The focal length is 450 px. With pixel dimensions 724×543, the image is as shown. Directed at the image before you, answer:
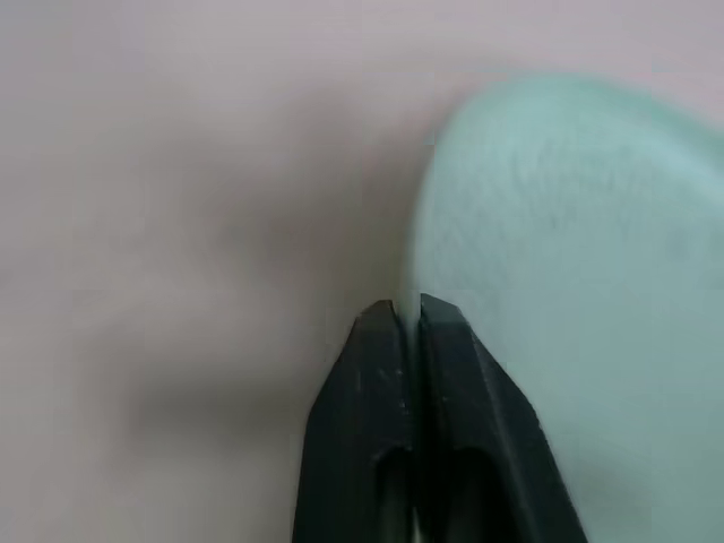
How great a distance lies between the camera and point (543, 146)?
0.15 meters

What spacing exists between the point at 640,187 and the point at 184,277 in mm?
160

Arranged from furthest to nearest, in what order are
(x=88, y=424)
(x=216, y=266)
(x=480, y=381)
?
(x=216, y=266) > (x=88, y=424) > (x=480, y=381)

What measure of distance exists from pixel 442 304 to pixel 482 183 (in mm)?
61

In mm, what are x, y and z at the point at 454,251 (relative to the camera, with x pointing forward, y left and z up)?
(123, -25, 6)

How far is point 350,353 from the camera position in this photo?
0.07 m

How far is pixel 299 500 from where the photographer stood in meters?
0.06

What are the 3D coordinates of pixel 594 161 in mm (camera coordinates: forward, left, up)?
(157, -82, 40)

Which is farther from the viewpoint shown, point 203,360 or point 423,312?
point 203,360

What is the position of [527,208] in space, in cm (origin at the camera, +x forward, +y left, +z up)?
(13.8, -5.1, 2.0)

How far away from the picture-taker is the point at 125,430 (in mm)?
99

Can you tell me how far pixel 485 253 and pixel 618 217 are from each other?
6.3cm

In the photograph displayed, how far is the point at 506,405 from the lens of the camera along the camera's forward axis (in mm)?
65

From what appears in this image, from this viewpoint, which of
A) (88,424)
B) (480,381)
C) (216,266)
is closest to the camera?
(480,381)

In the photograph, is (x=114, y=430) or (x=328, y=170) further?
(x=328, y=170)

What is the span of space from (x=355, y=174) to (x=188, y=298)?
0.06 metres

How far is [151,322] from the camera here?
112mm

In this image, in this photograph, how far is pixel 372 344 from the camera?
0.07 meters

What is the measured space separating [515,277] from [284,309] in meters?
0.07

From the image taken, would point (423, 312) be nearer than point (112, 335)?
Yes

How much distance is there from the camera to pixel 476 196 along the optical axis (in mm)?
133

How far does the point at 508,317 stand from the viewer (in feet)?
0.39

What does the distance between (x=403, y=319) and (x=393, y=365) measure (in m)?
0.04
